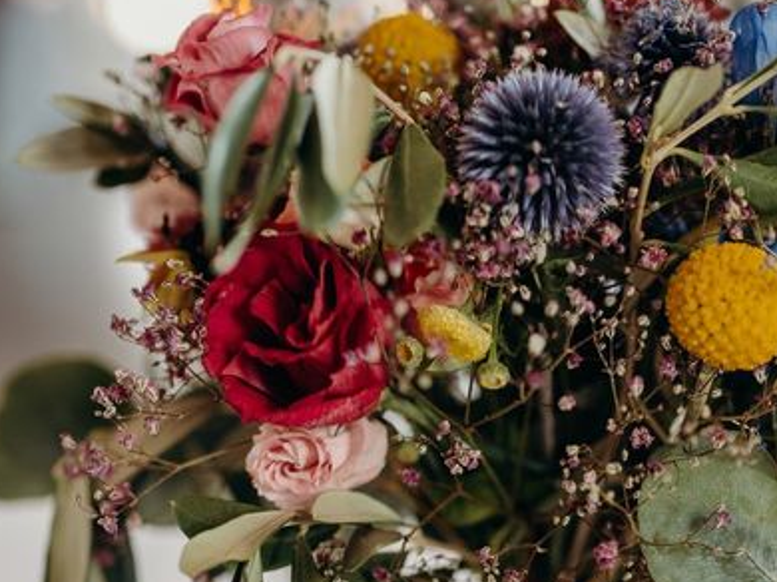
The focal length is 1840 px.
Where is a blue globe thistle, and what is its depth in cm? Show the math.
Position in the image: (542, 148)
Edges: (485, 92), (604, 206)
Apparent size = √((604 − 485)² + (206 − 92)²) = 165 px
Actual size ≈ 4.3 cm
Depth = focal length × actual size / apparent size = 1840 × 4.3 / 165 = 48.0 cm
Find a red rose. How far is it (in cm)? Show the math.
Position in the image: (295, 333)
Edges: (246, 252), (351, 421)
Apparent size = √((351 − 246)² + (421 − 252)²) = 199 px
Actual size ≈ 5.3 cm
Depth = focal length × actual size / apparent size = 1840 × 5.3 / 199 = 49.0 cm
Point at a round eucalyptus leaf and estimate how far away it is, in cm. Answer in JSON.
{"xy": [720, 531], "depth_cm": 50.2}
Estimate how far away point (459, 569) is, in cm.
55.7
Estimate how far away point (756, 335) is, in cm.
47.5
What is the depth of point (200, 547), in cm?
49.7
